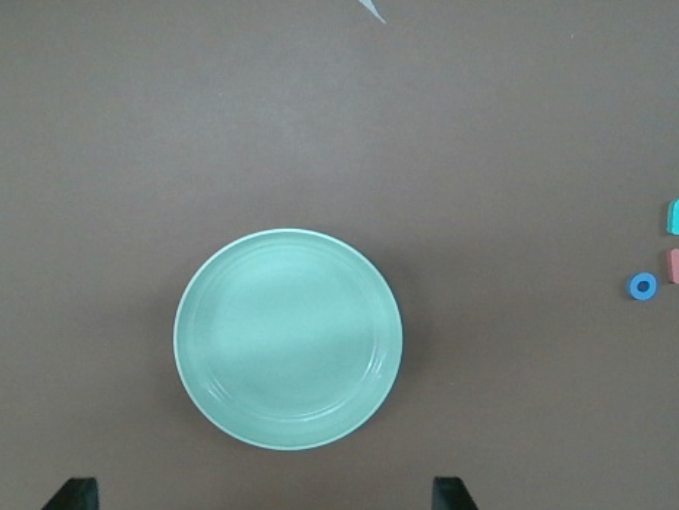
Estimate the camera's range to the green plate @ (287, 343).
Approximately 51.0 cm
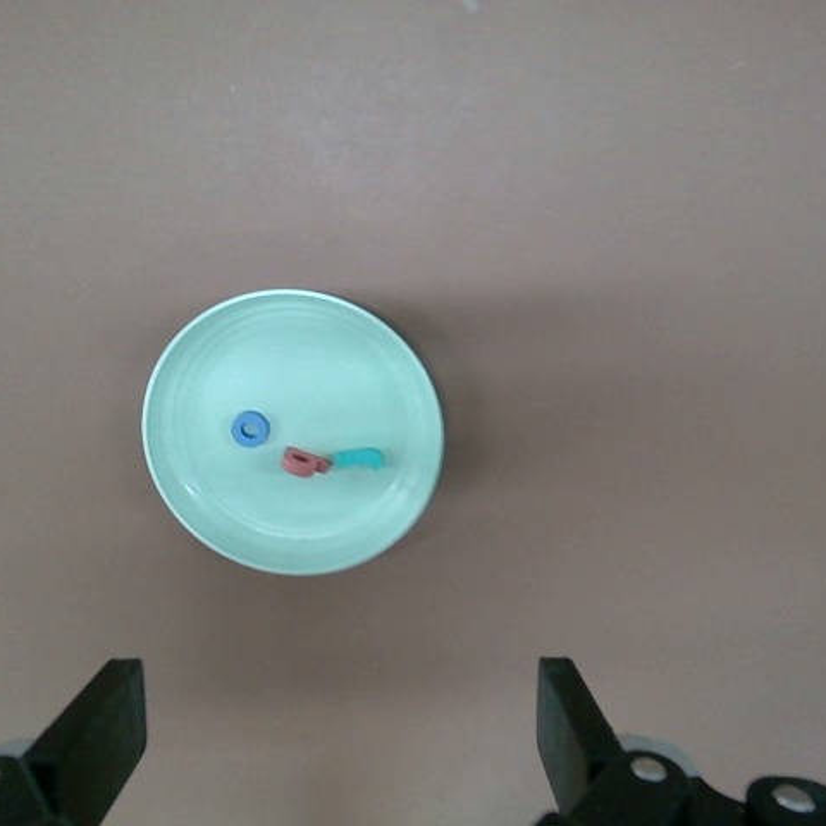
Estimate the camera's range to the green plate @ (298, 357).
Approximately 44.5 cm
